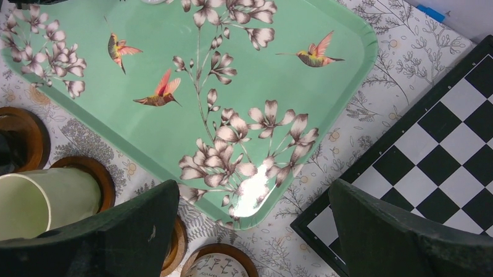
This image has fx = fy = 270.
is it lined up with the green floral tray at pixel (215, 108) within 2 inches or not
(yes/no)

no

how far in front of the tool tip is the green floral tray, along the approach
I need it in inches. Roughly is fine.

7 inches

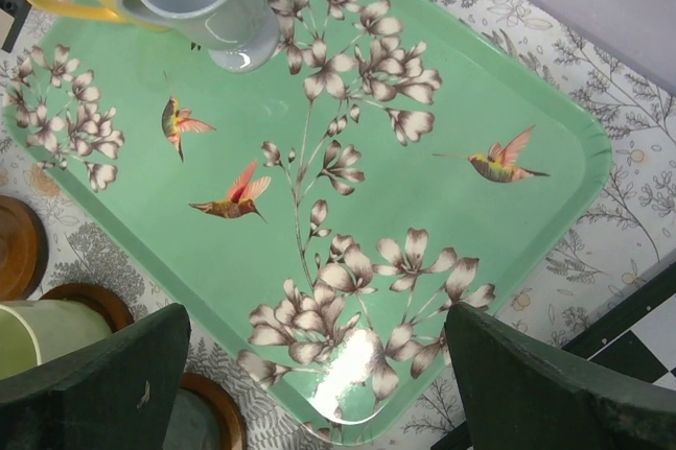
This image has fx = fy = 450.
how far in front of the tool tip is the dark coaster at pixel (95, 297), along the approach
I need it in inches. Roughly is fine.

6 inches

